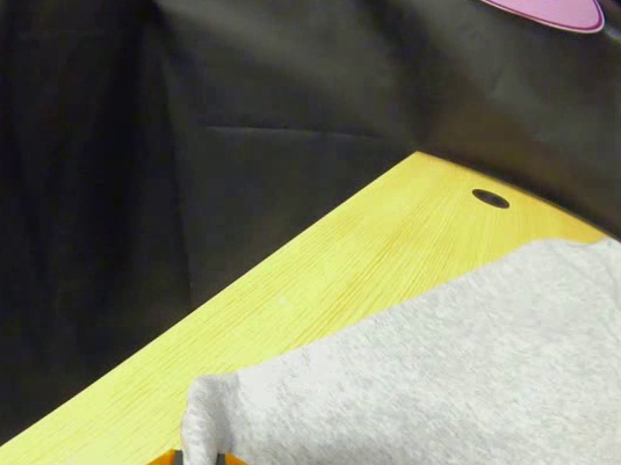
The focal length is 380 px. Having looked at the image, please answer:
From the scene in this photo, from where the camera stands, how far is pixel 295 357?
167 millimetres

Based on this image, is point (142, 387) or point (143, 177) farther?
point (143, 177)

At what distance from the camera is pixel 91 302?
0.459 m

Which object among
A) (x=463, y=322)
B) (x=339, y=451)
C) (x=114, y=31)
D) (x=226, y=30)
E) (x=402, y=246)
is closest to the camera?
(x=339, y=451)

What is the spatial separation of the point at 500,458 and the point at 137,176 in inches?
22.30

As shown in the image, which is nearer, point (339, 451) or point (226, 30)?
point (339, 451)

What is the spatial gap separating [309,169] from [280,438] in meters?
0.513

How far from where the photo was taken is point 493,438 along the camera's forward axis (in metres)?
0.135

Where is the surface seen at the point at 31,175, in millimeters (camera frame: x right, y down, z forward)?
(-309, -94, 339)

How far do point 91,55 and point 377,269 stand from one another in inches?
17.74

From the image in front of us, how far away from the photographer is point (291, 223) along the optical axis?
24.99 inches

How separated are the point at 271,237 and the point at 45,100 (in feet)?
1.430

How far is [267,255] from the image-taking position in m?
0.664

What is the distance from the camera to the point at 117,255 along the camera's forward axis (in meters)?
0.503

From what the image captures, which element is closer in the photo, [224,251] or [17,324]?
[17,324]

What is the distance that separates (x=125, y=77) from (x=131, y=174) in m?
0.172

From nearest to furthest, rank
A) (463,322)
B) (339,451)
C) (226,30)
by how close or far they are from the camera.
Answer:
(339,451) < (463,322) < (226,30)

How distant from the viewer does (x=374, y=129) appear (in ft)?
1.862

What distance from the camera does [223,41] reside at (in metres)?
0.496

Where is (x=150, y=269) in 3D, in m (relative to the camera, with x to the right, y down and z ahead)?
(-0.267, 0.066, 0.579)

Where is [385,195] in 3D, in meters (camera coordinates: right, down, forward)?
(0.084, -0.048, 0.405)

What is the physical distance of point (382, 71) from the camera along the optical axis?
0.516m

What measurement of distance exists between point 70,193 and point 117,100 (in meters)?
0.168
